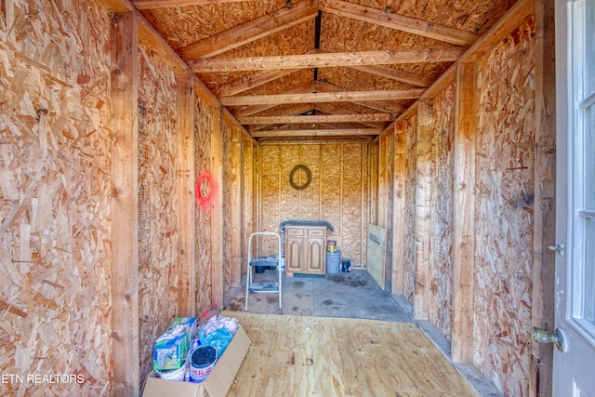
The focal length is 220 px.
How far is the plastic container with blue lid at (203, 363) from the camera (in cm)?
160.4
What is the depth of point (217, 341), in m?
1.921
